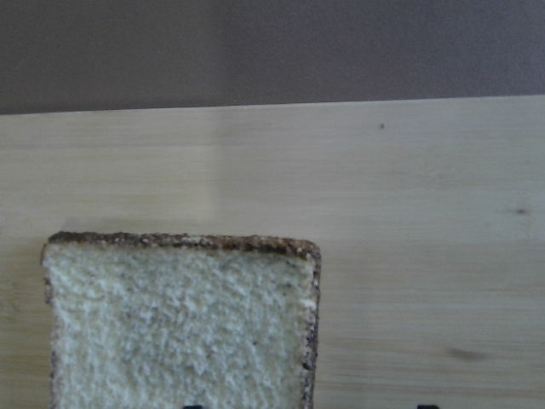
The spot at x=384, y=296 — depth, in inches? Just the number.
6.1
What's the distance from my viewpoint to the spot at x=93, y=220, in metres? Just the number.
0.169
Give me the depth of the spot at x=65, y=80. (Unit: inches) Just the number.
7.1
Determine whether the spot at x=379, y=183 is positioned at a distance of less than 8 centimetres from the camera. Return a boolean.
False
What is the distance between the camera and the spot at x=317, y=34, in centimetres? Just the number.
16.9
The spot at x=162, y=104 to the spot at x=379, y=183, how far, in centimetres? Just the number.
10.1
